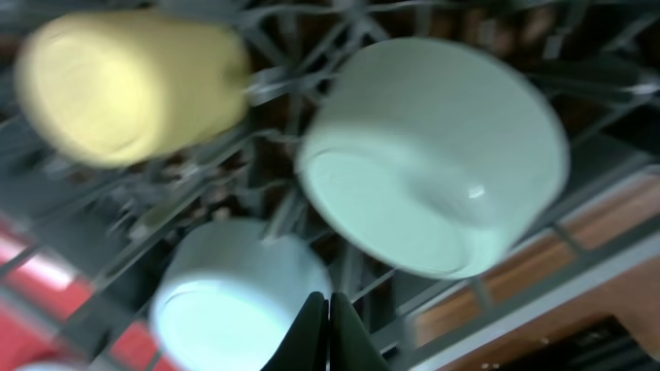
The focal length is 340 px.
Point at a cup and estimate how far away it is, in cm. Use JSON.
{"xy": [431, 163], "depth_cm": 11.8}
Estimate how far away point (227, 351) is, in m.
0.21
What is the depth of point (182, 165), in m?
0.25
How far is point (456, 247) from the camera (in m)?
0.14
